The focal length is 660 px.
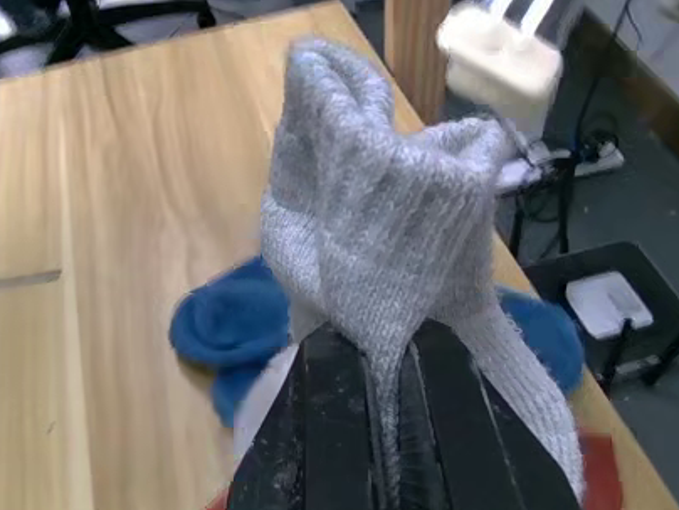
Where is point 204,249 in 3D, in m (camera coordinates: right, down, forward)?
(-0.077, -0.002, 0.373)

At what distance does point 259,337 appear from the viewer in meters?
0.31

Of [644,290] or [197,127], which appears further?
[644,290]

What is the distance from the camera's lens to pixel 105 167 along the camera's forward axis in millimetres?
424

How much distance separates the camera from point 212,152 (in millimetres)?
428

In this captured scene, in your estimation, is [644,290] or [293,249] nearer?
[293,249]

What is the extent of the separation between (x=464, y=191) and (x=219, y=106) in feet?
1.32

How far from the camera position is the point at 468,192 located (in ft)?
0.27

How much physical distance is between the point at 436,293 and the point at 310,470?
3.1 centimetres

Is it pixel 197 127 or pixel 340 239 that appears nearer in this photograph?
pixel 340 239

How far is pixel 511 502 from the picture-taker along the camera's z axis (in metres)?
0.06

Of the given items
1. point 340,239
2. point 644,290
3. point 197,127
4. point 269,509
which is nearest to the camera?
point 269,509

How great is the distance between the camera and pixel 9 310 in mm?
350

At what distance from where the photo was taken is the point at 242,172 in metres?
0.41

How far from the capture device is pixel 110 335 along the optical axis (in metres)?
0.34

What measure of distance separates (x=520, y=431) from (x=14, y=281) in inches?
14.07

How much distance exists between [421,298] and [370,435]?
0.02 meters

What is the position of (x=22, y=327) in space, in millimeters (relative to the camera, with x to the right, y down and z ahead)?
(-169, 39, 342)

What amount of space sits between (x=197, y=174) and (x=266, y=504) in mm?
370

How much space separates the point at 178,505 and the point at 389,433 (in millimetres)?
231

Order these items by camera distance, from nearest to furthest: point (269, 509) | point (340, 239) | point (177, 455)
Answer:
1. point (269, 509)
2. point (340, 239)
3. point (177, 455)

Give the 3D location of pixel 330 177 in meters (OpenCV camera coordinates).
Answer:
(-0.001, -0.010, 0.087)

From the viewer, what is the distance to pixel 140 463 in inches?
11.44
